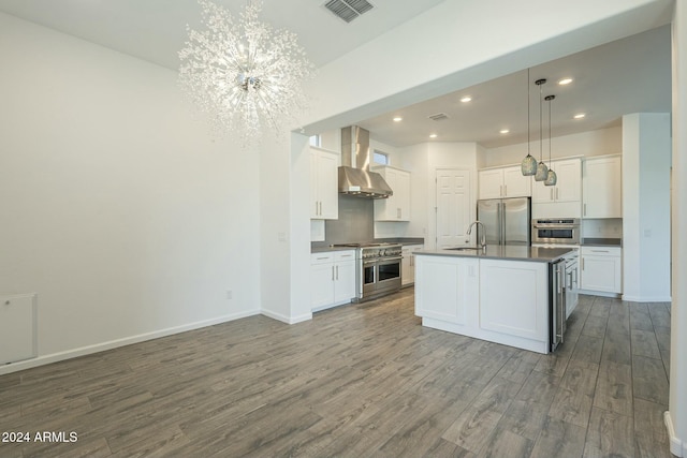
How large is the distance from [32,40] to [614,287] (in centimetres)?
846

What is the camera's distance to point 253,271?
4520 mm

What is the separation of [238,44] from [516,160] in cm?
677

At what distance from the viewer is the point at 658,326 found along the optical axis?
3.83 m

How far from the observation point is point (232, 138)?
4.13m

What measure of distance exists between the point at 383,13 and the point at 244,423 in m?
3.42

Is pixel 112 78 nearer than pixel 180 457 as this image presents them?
No

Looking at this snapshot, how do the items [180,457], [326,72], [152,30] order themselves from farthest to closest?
[326,72]
[152,30]
[180,457]

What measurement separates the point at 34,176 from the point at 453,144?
22.3 ft

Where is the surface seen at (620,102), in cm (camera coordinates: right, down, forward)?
(419, -191, 467)

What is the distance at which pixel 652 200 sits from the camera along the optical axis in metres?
5.09

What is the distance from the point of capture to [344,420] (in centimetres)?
202

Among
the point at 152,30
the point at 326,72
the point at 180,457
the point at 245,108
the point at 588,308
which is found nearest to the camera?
the point at 180,457

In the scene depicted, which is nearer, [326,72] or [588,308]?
[326,72]

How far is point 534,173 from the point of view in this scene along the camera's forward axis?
12.4 feet

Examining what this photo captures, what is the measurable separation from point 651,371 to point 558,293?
89cm

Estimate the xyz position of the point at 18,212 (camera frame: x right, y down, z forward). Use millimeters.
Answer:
(-2953, -146, 2809)

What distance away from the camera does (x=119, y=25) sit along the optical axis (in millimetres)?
2914

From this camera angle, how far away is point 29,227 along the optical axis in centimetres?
286

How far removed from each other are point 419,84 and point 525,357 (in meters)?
2.76

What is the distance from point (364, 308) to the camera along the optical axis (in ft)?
15.9

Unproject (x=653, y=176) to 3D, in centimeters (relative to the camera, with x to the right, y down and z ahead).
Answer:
(510, -87, 509)

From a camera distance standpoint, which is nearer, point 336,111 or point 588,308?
point 336,111
